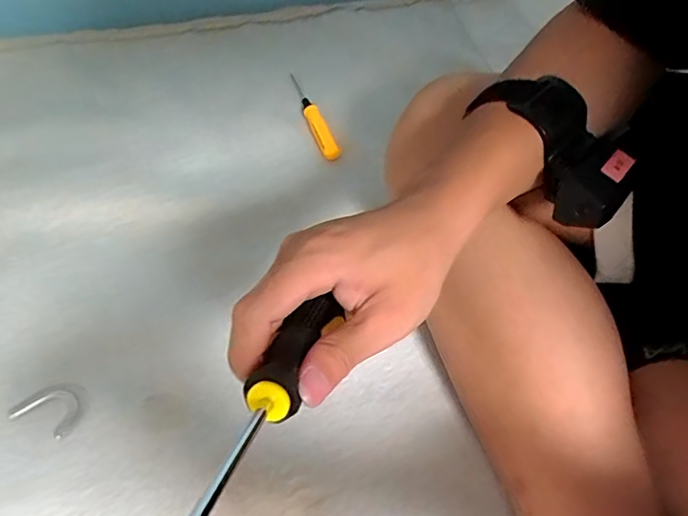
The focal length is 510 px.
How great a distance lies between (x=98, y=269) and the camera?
42.8 centimetres

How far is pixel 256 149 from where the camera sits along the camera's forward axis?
51.1 cm

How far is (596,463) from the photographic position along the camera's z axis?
29.3 cm

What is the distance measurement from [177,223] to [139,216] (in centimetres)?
3.5

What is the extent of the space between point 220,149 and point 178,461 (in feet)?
0.97

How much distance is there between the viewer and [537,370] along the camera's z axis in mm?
314

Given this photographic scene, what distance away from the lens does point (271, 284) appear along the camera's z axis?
0.22m

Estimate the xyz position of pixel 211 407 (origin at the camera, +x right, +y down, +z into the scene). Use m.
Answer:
(-0.094, 0.105, 0.360)

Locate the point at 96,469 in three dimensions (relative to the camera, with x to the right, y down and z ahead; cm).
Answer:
(-16.2, 13.8, 33.5)

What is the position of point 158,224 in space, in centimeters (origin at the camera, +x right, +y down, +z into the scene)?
(-16.5, -3.0, 45.4)

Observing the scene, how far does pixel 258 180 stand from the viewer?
48.7 cm

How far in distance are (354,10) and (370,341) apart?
50.5cm

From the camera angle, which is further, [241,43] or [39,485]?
[241,43]

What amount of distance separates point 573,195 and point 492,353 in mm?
110

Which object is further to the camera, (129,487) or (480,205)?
(129,487)

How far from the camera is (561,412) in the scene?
0.30 metres

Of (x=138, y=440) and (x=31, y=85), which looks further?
(x=31, y=85)

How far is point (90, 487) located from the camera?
1.075 feet

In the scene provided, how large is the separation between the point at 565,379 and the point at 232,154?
360mm

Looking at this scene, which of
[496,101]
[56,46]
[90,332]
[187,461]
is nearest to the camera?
[496,101]

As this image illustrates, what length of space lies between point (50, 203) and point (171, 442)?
0.25m

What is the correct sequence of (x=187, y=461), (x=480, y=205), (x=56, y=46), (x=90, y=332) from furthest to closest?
(x=56, y=46) → (x=90, y=332) → (x=187, y=461) → (x=480, y=205)

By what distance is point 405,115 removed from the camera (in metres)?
0.39
